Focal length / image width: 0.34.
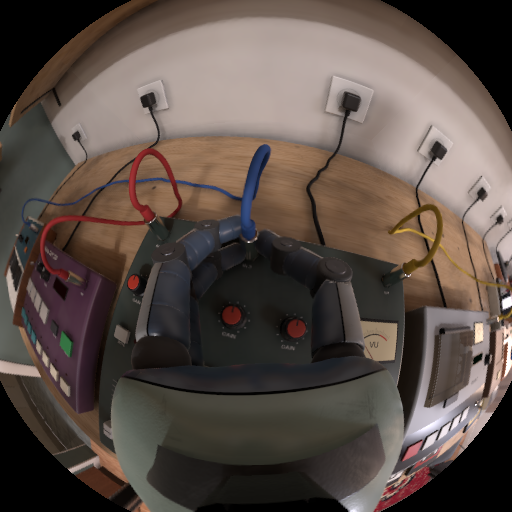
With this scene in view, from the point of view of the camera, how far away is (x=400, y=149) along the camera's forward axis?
0.781 feet

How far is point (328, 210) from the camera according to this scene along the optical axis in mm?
226

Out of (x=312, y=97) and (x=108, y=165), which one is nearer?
(x=312, y=97)

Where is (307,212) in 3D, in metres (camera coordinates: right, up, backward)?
(0.071, 0.060, -0.223)

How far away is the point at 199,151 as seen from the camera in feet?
0.98

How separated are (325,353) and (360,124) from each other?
0.41m

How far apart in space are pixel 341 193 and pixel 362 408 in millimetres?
286

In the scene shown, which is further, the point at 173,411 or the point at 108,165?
the point at 108,165

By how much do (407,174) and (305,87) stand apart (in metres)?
0.32

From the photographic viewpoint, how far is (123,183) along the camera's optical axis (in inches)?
10.48

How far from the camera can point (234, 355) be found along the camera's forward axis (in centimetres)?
10.8

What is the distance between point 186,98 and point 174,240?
14.48 inches

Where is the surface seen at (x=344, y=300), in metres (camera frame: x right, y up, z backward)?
(0.037, -0.019, -0.064)

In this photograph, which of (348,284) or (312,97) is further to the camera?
(312,97)

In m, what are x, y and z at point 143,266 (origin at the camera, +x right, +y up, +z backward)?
(-0.106, -0.010, -0.138)

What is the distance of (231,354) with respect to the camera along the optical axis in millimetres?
109

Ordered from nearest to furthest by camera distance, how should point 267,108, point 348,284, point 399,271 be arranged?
point 348,284 → point 399,271 → point 267,108

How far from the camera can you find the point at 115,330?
10.5cm

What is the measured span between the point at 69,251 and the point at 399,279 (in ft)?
1.64

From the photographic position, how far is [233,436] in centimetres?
1.6

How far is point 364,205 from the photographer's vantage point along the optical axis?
235 mm

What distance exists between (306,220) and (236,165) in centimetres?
15.9

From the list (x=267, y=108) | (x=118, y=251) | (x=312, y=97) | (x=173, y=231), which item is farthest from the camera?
(x=267, y=108)
